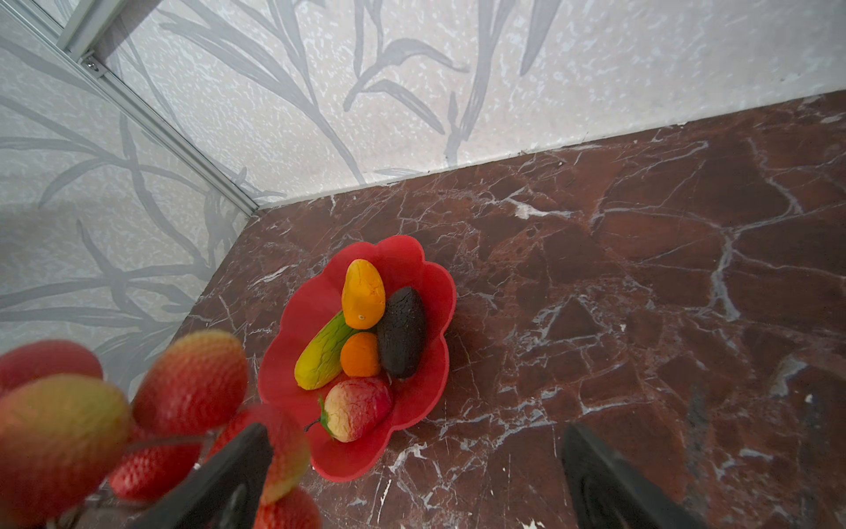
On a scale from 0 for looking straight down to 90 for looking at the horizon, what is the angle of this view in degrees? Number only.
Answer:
44
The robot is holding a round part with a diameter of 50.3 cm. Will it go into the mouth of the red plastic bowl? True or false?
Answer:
False
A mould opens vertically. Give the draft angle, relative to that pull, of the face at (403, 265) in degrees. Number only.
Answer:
47
